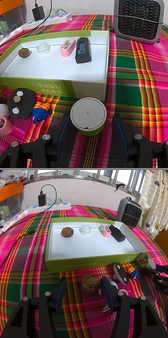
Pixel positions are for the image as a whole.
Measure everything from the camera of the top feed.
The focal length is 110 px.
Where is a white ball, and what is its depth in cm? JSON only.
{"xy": [2, 109], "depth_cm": 11.9}
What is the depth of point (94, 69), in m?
0.18
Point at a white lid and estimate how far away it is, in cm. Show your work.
Pixel: (88, 116)
Opposite edges: (70, 111), (105, 121)
Apparent span = √((105 - 70)² + (121 - 111)²) = 36 px
True span ≈ 3.4 cm
Depth = focal length × true span / apparent span = 110 × 3.4 / 36 = 10.4 cm
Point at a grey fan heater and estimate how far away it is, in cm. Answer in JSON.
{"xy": [138, 20], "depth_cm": 19.3}
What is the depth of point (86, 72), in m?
0.18
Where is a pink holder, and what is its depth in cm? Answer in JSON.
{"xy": [0, 126], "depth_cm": 11.0}
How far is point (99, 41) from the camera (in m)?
0.22
